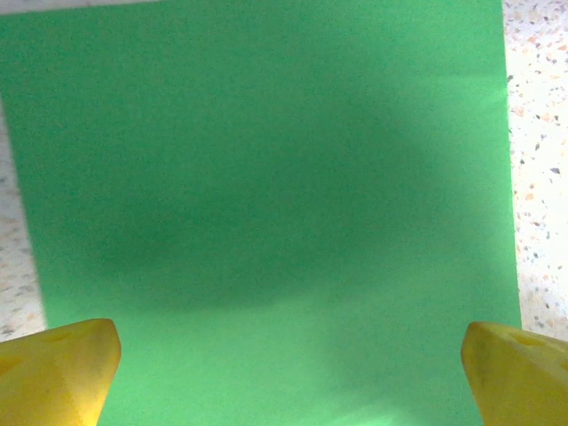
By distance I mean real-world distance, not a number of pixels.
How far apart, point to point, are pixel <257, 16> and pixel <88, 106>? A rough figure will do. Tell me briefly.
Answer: Estimated: 72 mm.
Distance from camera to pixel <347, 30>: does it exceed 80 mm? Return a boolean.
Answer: true
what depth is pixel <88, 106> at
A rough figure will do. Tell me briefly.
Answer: Around 128 mm.
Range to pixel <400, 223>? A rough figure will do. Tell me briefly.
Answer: Somewhere near 142 mm.
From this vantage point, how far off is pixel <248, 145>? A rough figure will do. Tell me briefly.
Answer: The camera is 134 mm from pixel <248, 145>.
